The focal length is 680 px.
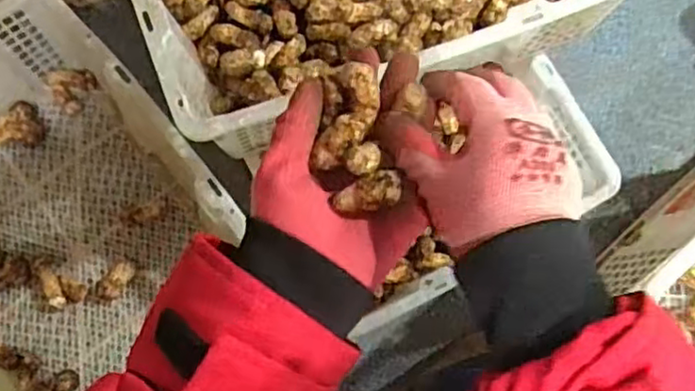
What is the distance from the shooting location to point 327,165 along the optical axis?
0.389m

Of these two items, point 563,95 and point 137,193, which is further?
point 137,193

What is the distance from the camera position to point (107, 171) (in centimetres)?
87.4

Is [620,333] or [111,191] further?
[111,191]

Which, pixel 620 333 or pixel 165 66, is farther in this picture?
pixel 165 66

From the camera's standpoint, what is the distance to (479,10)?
705 mm

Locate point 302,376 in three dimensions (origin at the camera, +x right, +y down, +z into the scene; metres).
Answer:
(-0.022, 0.090, 0.340)

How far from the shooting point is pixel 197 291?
339 millimetres

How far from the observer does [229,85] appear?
0.717 metres

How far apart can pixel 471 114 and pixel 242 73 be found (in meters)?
0.365

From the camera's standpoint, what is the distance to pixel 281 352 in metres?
0.329

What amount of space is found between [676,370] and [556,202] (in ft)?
0.307

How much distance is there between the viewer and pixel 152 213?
841mm

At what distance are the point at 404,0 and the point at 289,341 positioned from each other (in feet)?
1.556

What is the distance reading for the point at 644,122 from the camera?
0.929 meters

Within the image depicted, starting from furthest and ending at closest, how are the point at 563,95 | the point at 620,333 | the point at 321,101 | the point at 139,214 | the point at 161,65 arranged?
the point at 139,214 → the point at 563,95 → the point at 161,65 → the point at 321,101 → the point at 620,333

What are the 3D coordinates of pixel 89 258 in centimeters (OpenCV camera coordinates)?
(-31.9, 7.8, 84.5)

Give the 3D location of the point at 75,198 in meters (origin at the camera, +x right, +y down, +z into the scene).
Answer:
(-0.343, 0.004, 0.864)

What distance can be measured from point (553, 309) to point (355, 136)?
0.142m

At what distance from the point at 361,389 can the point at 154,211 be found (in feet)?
1.095

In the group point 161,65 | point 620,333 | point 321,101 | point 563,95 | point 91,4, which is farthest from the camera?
point 91,4

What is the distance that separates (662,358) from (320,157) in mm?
200

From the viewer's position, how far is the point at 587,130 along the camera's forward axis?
2.463 feet
